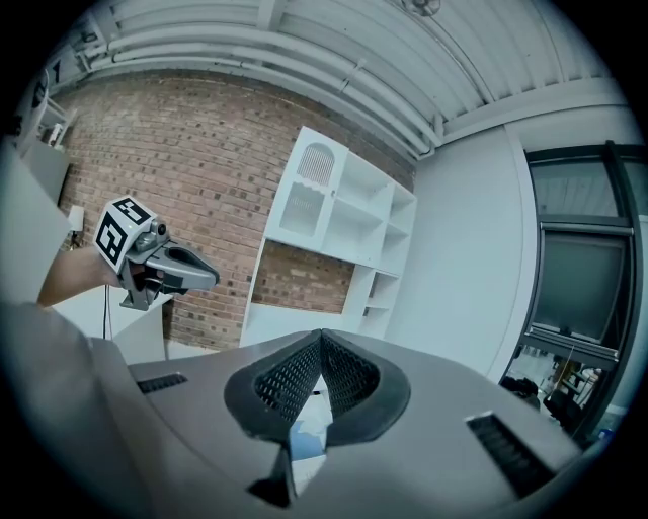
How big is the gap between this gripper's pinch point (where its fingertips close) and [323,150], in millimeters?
937

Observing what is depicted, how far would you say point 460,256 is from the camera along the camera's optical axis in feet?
3.09

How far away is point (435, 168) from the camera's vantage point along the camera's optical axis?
1251 mm

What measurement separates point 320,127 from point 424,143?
101.0 centimetres

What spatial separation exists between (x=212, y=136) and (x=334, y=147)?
0.88 m

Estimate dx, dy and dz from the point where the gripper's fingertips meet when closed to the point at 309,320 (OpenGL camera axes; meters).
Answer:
(-0.100, -0.411, -0.970)

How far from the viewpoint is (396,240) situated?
1177 millimetres

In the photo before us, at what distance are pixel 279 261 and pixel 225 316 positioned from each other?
22.18 inches

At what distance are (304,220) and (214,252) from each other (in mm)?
638

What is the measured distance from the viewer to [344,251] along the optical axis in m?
1.16

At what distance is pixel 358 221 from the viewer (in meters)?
1.12

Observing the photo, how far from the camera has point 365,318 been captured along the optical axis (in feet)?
4.13

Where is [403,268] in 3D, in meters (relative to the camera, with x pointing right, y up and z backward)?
(0.615, -0.081, -1.107)

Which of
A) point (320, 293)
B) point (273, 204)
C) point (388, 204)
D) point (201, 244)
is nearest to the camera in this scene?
point (273, 204)

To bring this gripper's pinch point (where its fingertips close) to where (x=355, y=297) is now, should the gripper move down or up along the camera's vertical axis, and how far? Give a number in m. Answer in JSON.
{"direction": "down", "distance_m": 0.237}

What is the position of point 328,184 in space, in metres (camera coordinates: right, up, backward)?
(0.026, 0.397, -0.792)

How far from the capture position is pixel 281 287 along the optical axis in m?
1.06

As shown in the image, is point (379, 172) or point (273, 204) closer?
point (273, 204)

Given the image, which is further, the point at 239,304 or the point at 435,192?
the point at 435,192

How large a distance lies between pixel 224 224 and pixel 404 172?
5.863 feet

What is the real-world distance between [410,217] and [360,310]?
2.713 ft

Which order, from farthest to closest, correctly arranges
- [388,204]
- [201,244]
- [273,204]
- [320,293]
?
[320,293] > [388,204] > [201,244] > [273,204]

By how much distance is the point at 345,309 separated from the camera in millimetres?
1152

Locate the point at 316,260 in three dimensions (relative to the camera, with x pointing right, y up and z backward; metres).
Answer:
(-0.056, -0.018, -1.146)

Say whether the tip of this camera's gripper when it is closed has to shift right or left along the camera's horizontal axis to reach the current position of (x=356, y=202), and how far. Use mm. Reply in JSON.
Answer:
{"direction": "right", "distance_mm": 264}

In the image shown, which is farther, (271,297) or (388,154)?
(388,154)

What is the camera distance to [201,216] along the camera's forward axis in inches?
32.46
